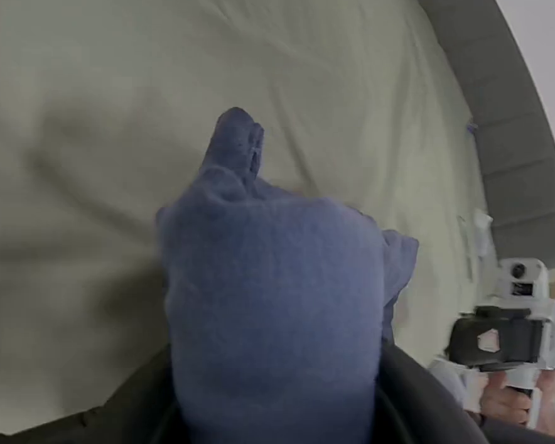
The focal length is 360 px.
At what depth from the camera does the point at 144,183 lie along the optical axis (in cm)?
13.6

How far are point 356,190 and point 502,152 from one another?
96.1 centimetres

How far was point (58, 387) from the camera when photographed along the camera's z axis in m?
0.097

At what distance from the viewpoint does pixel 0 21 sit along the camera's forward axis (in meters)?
0.091

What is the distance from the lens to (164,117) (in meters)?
0.147

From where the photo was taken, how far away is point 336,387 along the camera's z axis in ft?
0.230

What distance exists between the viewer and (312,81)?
258mm

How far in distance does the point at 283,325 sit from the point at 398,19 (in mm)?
707

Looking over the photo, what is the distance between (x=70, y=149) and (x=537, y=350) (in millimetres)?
344

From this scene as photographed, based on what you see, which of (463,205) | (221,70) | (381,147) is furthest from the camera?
(463,205)

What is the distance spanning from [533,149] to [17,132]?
1.227 meters

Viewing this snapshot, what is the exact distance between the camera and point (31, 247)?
9.9 cm

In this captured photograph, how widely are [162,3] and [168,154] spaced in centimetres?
8.2

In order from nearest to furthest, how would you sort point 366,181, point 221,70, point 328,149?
1. point 221,70
2. point 328,149
3. point 366,181

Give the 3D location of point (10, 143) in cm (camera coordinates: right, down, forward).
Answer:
(-9.0, -2.3, 9.6)

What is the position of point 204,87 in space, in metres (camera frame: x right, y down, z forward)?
(-0.037, -0.067, 0.168)

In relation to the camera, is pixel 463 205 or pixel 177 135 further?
pixel 463 205

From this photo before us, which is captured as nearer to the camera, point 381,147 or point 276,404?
point 276,404

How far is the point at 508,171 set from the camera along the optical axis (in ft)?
3.131

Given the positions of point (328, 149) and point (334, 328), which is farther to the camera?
point (328, 149)

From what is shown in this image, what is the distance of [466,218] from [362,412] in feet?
2.174

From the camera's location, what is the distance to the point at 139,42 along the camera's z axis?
0.458ft

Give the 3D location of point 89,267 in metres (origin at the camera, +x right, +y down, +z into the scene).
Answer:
(-0.065, 0.017, 0.114)
